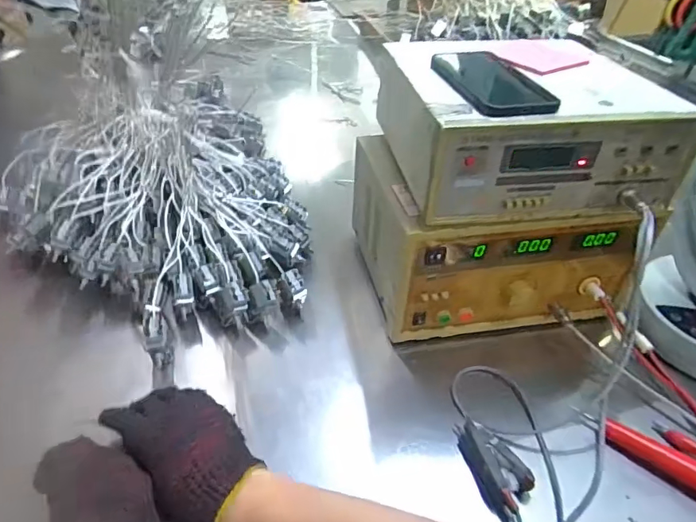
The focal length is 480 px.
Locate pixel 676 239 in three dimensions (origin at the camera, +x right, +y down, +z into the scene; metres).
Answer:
(0.416, -0.028, 0.637)

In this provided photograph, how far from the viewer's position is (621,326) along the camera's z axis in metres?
0.621

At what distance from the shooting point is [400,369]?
0.605 metres

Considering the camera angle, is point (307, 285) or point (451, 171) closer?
point (451, 171)

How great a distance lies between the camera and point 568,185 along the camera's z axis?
0.499m

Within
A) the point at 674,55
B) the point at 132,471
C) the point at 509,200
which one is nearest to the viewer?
the point at 132,471

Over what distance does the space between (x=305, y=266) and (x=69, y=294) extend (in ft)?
1.151

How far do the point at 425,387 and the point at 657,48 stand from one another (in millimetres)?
1245

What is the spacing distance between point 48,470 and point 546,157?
0.532 metres

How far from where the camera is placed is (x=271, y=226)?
0.723 meters

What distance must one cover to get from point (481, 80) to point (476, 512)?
435 mm

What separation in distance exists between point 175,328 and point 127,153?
362 mm

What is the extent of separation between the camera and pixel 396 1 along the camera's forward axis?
6.032 feet

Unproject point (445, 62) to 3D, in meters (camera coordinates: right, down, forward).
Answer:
(0.110, -0.226, 0.555)

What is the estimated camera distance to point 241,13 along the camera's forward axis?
174.6 centimetres

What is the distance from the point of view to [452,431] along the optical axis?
530 mm

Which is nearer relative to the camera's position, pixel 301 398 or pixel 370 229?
pixel 301 398

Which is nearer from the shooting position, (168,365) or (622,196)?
(622,196)

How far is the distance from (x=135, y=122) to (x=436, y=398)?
702 mm

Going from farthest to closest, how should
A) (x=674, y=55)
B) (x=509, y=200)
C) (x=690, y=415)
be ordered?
(x=674, y=55)
(x=690, y=415)
(x=509, y=200)

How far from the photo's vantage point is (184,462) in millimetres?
439

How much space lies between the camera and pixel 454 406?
1.822 ft

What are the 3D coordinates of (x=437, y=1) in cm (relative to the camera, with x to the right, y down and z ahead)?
(25.8, -75.7, 142.5)
